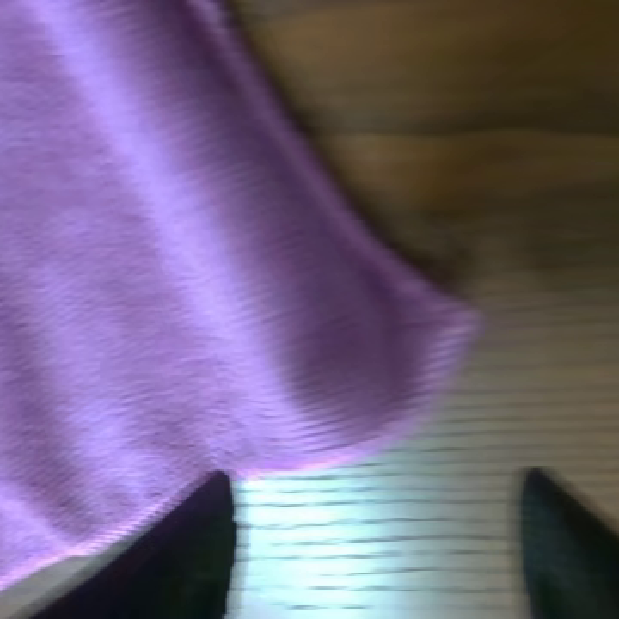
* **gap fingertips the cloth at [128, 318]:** 8.5 centimetres
